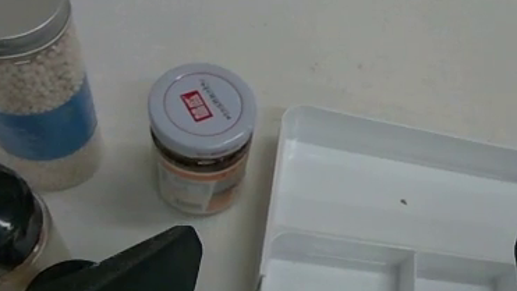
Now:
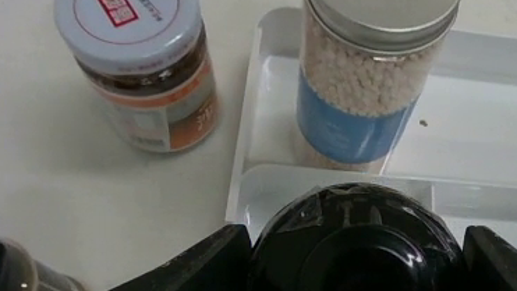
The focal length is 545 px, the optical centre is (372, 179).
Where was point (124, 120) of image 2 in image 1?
[177, 188]
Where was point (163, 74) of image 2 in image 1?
[222, 158]
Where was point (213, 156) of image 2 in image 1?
[236, 219]
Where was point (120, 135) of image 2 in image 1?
[160, 197]
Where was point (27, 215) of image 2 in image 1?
hidden
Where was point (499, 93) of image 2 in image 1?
[461, 182]
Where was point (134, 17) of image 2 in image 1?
[209, 115]
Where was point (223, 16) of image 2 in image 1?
hidden
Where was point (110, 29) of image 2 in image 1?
[190, 123]
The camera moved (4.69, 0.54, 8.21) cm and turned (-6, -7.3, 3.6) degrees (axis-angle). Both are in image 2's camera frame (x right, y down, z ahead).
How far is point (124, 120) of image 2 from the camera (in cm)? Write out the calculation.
In image 1: (177, 188)
Lens distortion: small
Corrected for the turn = (177, 188) rotated by (6, 7.3, -3.6) degrees = (251, 141)
Shift in x = 251 - 124 = 127 px
Pixels from centre = 251 - 372 = -121 px
Depth = (focal length × move right - pixels from centre × move ahead) / shift = (545 × 4.69 - (-121) × 8.21) / 127 = (2556.05 - (-993.41)) / 127 = 3549.46 / 127 = 27.9 cm
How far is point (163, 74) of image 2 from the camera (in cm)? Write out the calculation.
In image 1: (222, 158)
Lens distortion: small
Corrected for the turn = (222, 158) rotated by (6, 7.3, -3.6) degrees = (291, 109)
Shift in x = 291 - 163 = 128 px
Pixels from centre = 291 - 372 = -81 px
Depth = (focal length × move right - pixels from centre × move ahead) / shift = (545 × 4.69 - (-81) × 8.21) / 128 = (2556.05 - (-665.01)) / 128 = 3221.06 / 128 = 25.2 cm
